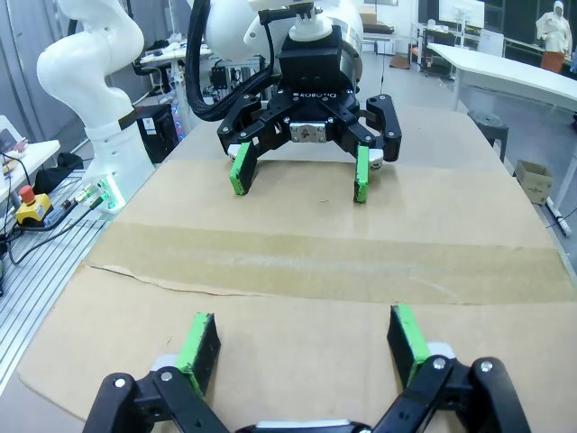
### Need to know if the surface at (473,180) is further from the camera than the surface at (432,256). Format: JSON
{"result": true}

### Give me the range from the camera to the surface at (409,66). Report lengths in millimetres. Format: JSON
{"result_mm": 4221}

### Relative to the camera, is the surface at (428,69) farther off than the surface at (285,323)? Format: JSON
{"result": true}

